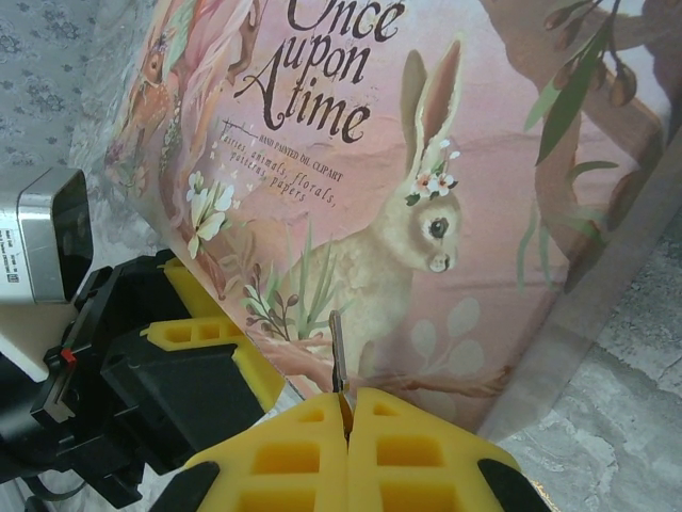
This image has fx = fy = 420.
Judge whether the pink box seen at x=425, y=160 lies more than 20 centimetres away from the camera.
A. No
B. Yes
A. No
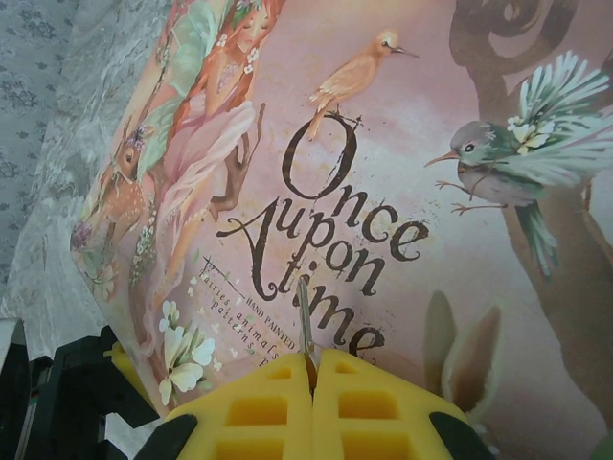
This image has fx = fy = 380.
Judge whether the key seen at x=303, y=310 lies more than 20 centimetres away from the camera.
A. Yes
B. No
B. No
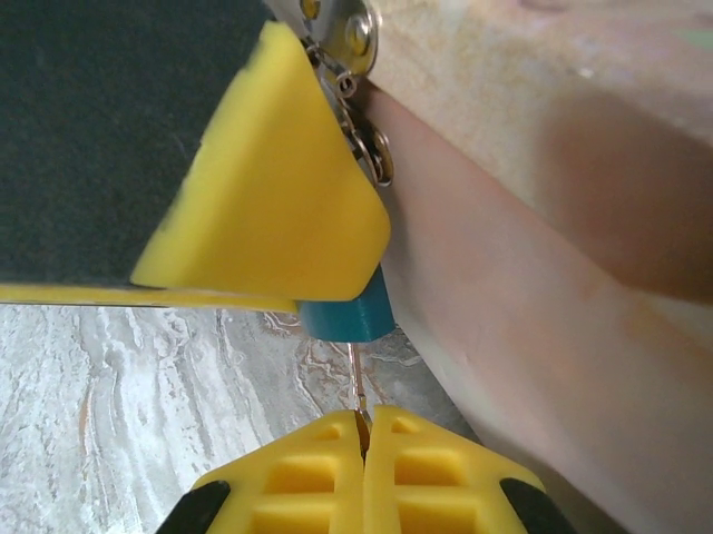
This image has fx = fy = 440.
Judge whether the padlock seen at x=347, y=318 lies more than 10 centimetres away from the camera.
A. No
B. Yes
A. No
